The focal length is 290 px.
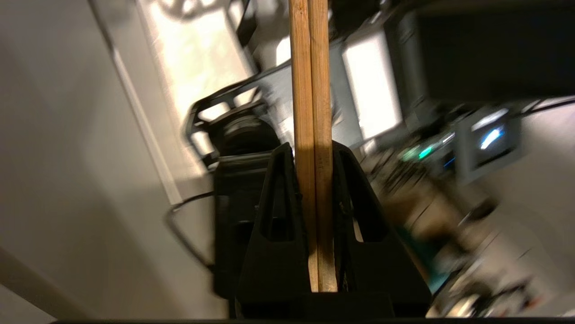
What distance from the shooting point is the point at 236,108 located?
384 millimetres

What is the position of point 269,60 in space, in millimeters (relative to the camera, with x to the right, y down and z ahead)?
(-42, -255, 697)

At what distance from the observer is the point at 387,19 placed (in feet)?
1.182

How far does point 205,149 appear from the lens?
1.254ft

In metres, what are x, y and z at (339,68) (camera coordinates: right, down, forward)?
(0.068, -0.127, 0.376)

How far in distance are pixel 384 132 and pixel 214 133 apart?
24.3 centimetres

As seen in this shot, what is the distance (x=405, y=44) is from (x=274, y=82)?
0.177m

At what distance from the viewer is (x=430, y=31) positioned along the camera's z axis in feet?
1.171

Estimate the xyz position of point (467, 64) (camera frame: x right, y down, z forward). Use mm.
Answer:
(211, -121, 337)

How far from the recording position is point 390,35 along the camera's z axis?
36.7cm

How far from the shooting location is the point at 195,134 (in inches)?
15.16

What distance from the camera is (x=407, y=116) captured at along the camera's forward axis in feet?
1.391

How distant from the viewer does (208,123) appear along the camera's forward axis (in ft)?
1.245

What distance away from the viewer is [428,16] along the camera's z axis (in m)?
0.350
